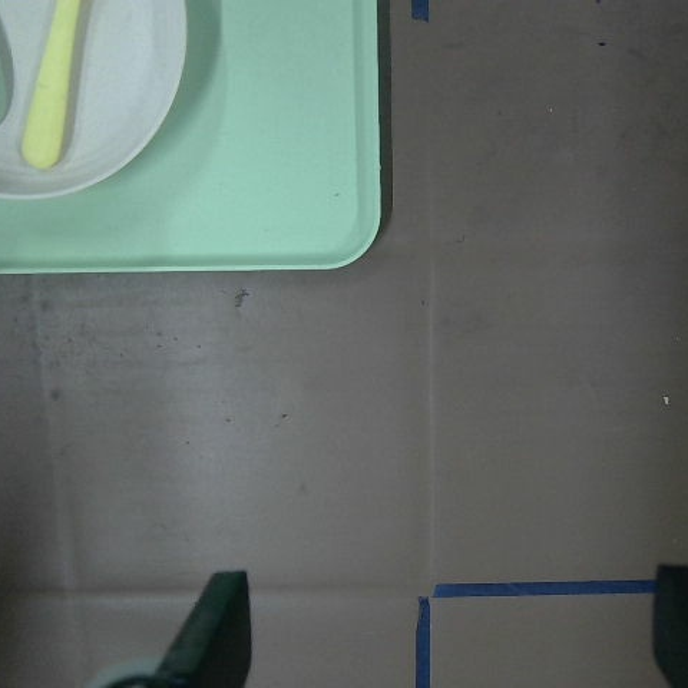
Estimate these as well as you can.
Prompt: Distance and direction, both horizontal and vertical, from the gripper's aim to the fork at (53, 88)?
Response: Left by 216 millimeters; up by 184 millimeters.

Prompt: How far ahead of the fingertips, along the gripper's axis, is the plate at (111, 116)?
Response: 254 millimeters.

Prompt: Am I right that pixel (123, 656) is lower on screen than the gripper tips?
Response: Yes.

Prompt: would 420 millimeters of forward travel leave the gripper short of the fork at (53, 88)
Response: No.

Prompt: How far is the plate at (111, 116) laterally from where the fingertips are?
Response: Left by 186 millimeters.

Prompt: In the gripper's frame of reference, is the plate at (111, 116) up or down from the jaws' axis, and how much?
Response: Up by 169 millimeters.

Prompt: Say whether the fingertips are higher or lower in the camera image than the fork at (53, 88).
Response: Lower.

